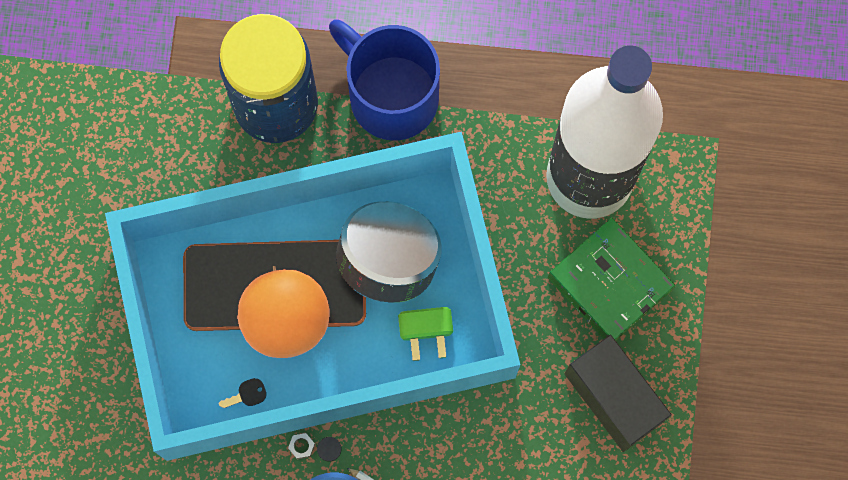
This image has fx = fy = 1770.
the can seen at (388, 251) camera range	1.46 m
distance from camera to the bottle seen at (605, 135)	1.32 m
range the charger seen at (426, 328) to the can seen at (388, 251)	0.08 m
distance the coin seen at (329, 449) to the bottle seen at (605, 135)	0.37 m
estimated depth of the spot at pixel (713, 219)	1.53 m
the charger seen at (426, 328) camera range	1.48 m
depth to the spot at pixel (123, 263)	1.44 m
